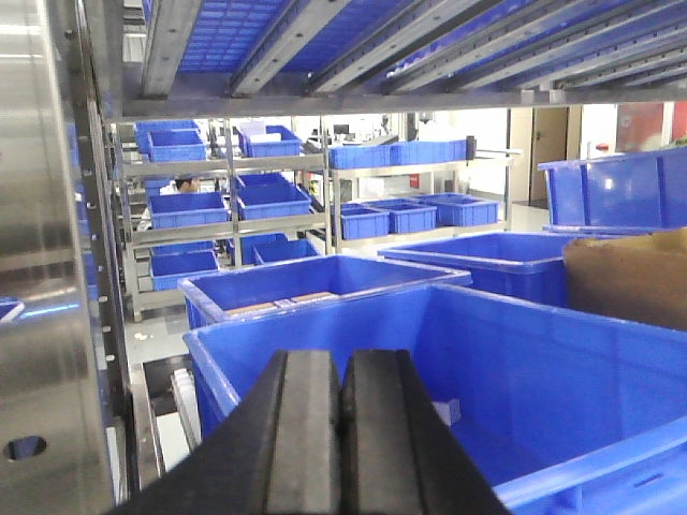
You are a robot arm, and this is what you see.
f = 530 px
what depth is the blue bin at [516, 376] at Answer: 541 mm
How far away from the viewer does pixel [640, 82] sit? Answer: 1353 mm
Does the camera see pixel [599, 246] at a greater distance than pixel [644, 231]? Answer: No
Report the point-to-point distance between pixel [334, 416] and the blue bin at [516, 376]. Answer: 497 mm
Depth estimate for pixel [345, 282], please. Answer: 1061 mm
